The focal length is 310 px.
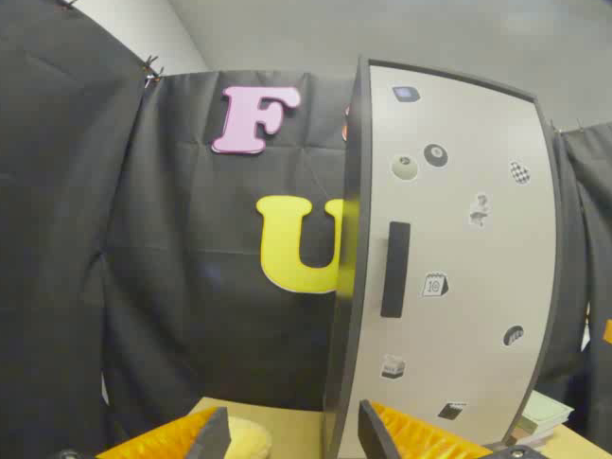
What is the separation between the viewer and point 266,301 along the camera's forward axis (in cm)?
84.7

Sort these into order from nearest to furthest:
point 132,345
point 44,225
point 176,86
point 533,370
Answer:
point 533,370 < point 44,225 < point 132,345 < point 176,86

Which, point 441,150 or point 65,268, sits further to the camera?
point 65,268

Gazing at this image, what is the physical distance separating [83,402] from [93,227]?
64.6 cm

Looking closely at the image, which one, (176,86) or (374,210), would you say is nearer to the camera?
(374,210)

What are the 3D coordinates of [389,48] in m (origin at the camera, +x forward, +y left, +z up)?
(1.893, -0.650, 1.616)

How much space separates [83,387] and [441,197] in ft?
3.60

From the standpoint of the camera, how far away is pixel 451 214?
42.6cm

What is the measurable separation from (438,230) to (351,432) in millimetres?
411

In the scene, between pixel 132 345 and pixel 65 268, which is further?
pixel 132 345

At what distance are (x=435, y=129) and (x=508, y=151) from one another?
148 mm

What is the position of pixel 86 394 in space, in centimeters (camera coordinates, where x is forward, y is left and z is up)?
(62.3, 69.5, -56.5)

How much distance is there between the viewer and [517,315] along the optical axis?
408mm

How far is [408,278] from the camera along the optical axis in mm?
421

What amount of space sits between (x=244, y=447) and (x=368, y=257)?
0.52 m

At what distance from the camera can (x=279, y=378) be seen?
2.676ft

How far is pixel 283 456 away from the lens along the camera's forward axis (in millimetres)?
529

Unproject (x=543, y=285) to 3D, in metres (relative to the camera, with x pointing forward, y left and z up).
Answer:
(0.403, -0.422, -0.096)

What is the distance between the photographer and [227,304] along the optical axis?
2.757 ft

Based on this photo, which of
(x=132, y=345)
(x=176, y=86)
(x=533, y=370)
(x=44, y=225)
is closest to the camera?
(x=533, y=370)

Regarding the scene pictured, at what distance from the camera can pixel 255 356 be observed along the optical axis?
0.82m

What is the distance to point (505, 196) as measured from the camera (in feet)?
1.40

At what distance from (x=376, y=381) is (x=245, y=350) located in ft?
1.73
